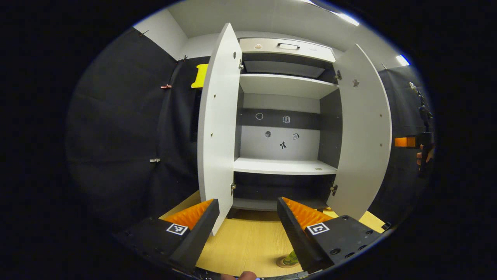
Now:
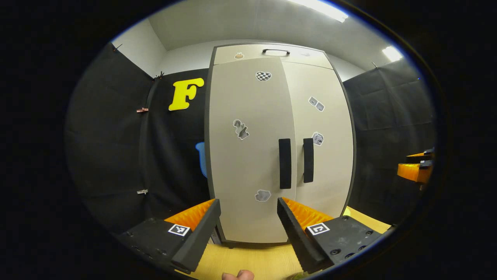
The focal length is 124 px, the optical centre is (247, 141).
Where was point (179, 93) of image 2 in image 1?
[201, 74]
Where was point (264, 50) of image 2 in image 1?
[278, 44]
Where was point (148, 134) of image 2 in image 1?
[168, 108]
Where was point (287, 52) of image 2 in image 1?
[297, 46]
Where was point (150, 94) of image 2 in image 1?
[174, 74]
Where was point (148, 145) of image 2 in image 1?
[167, 118]
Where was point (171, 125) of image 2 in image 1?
[191, 101]
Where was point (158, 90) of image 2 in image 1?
[181, 70]
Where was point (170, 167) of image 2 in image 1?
[185, 138]
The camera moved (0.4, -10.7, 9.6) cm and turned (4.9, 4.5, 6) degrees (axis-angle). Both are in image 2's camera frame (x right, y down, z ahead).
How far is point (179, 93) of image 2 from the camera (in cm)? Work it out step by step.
Match in image 1: (201, 74)
Lens distortion: too large to triangulate
Depth by eye ≈ 82.2 cm
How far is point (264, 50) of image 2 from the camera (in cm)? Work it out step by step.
Match in image 1: (278, 44)
Lens distortion: too large to triangulate
Depth by eye ≈ 39.2 cm
